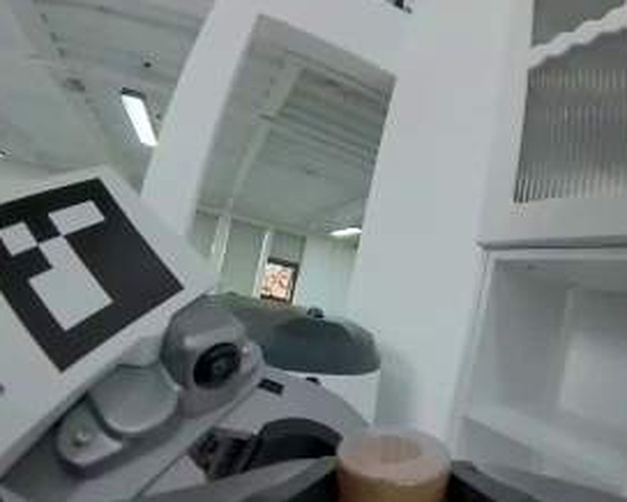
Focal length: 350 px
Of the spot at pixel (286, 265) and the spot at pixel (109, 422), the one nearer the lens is the spot at pixel (109, 422).
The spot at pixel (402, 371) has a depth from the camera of 42.2 inches.
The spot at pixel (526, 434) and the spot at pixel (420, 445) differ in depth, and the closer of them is the spot at pixel (420, 445).
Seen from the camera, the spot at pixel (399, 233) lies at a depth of 52.0 inches.
